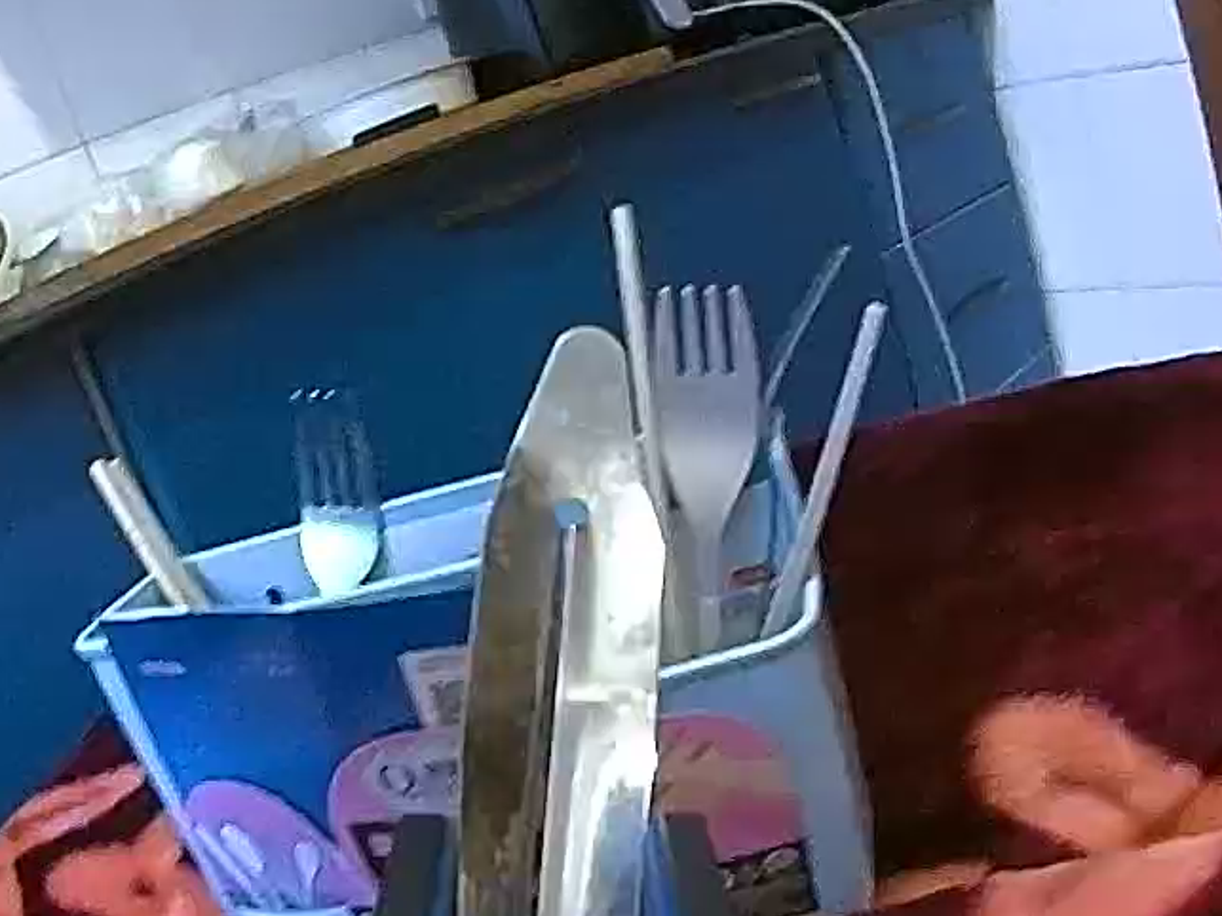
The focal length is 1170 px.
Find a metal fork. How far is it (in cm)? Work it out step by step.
Position in the image: (704, 322)
Edges: (702, 287), (720, 607)
Size in pixels = √((720 − 702)² + (607 − 287)²) = 321 px
Actual size ≈ 8.2 cm
Distance from the camera = focal length × actual size ÷ size in pixels = 1170 × 8.2 ÷ 321 = 29.9 cm
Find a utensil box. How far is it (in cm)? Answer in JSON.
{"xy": [291, 725], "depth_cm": 26.9}
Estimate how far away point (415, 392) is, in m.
0.860
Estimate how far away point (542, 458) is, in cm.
14.3
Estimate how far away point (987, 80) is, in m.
1.377
